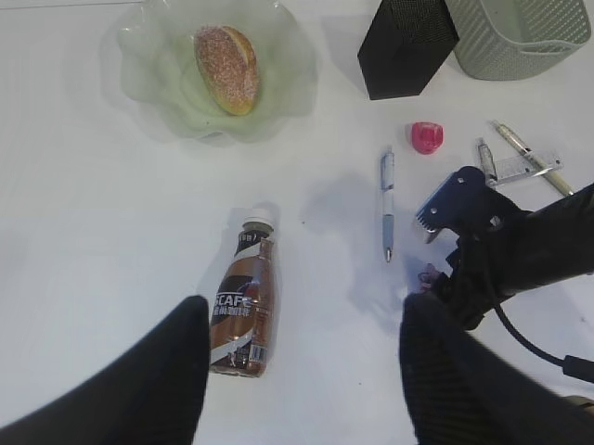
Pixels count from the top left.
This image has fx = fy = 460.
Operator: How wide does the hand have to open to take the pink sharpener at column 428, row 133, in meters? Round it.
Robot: My estimate is 0.04 m.
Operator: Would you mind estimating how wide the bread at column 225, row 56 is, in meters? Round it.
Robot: Around 0.06 m, I'd say.
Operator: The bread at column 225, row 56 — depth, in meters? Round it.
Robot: Maybe 0.50 m.
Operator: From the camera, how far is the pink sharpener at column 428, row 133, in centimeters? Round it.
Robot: Close to 57 cm.
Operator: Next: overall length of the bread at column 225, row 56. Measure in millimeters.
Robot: Roughly 97 mm at its longest.
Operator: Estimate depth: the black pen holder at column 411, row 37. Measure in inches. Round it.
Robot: Roughly 20 in from the viewpoint.
